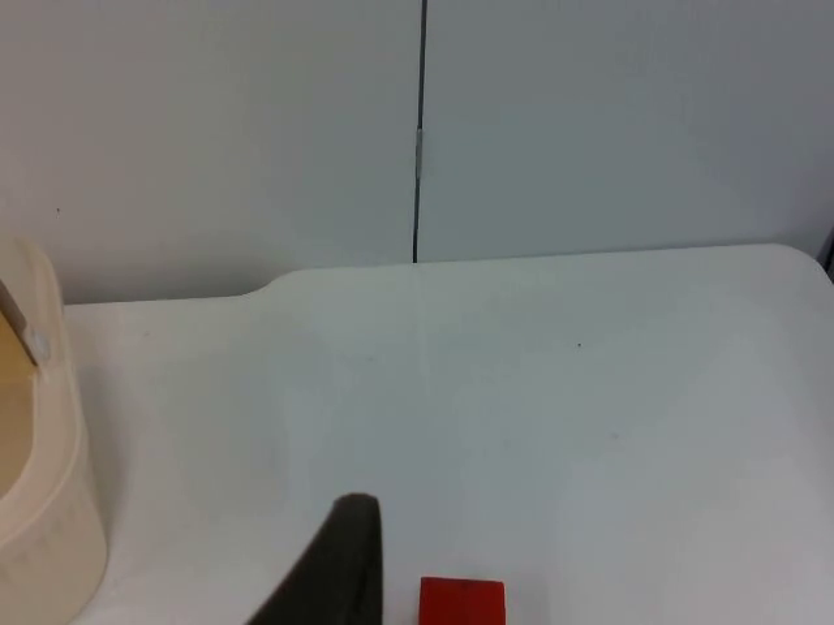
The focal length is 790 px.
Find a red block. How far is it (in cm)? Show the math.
Pixel: (463, 604)
Edges: (420, 600), (504, 600)
Apparent span = 504 - 420 = 84 px
Actual span: about 4.9 cm
Distance = focal length * actual span / apparent span = 790 * 4.9 / 84 = 46.1 cm
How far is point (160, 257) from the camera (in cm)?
67.1
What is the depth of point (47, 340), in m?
0.459
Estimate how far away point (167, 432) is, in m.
0.583
